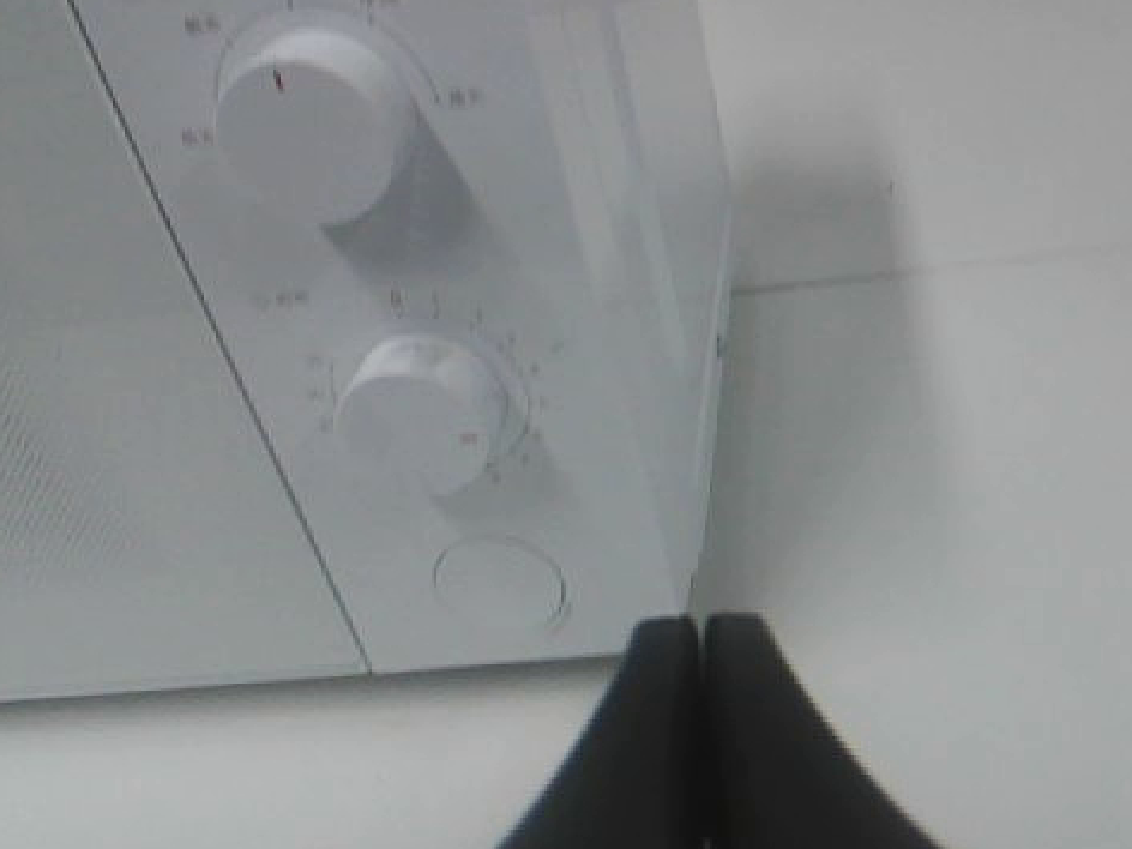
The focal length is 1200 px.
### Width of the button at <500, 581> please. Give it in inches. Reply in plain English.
From the image, the width of the button at <500, 581> is estimated at 1.4 in.

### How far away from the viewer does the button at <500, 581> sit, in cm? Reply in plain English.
From the lens, the button at <500, 581> is about 32.4 cm away.

